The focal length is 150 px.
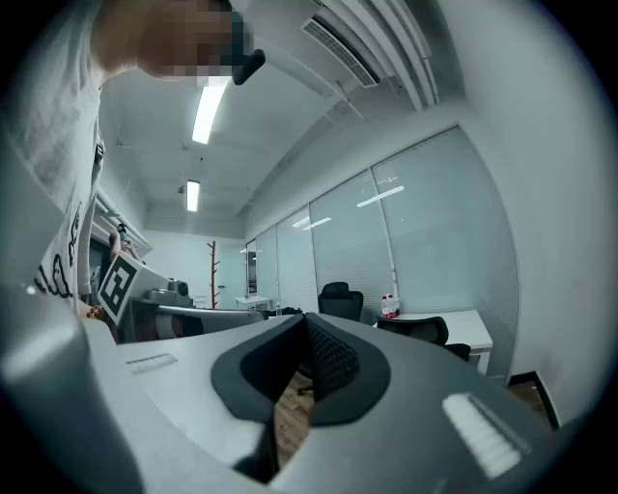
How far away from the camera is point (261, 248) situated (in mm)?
3656

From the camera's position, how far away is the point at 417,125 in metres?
1.110

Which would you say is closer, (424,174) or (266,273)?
(424,174)

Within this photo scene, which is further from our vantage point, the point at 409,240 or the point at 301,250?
the point at 301,250

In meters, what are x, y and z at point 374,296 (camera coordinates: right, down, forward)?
(0.702, 0.563, 1.453)

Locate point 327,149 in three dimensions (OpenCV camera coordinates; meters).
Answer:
(0.298, -1.532, 2.084)

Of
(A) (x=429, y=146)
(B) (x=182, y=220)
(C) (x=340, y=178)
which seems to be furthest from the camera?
(B) (x=182, y=220)

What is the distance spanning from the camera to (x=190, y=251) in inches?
132.45

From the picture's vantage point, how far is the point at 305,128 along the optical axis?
193.5cm

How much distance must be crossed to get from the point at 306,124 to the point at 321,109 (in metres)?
0.332

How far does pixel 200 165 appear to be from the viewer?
2230 millimetres

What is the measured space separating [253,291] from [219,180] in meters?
3.089

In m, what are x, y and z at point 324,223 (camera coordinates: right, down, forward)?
(0.229, -0.311, 2.101)

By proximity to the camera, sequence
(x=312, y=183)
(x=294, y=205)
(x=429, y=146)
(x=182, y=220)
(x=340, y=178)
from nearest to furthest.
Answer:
(x=429, y=146), (x=340, y=178), (x=312, y=183), (x=294, y=205), (x=182, y=220)

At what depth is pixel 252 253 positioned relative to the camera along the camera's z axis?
4.225 m

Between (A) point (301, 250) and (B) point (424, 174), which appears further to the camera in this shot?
(A) point (301, 250)

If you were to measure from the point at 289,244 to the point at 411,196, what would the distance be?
6.872 ft

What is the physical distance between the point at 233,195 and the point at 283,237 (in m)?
1.891

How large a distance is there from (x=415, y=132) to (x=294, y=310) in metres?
2.669

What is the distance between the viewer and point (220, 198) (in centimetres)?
340.1

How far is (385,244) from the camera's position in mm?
1422

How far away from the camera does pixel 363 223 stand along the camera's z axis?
5.363 ft

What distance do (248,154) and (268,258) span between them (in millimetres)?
2191
